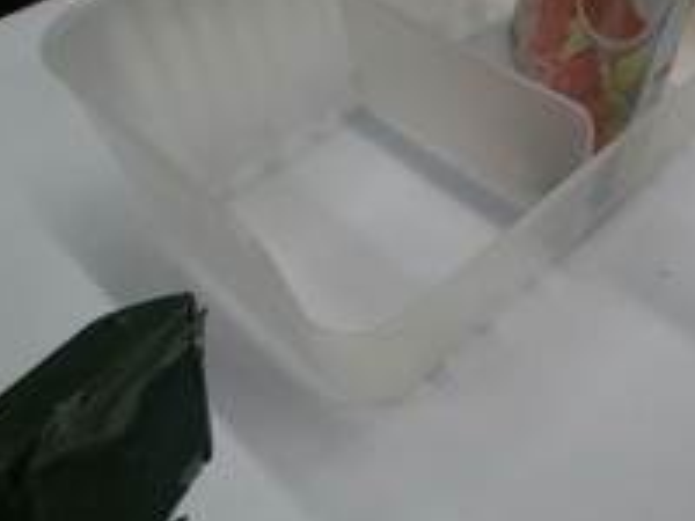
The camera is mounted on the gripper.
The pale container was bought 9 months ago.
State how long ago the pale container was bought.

9 months ago

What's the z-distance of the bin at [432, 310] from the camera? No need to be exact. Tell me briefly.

22 cm.

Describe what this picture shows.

A translucent container with a divider sits on a white surface, with a colourful red and green item at the upper right and a dark gripper finger at the lower left.

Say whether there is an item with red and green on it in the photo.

Yes, there is an item with red and green on it at the upper right.

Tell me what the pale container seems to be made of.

It seems to be made of translucent plastic.

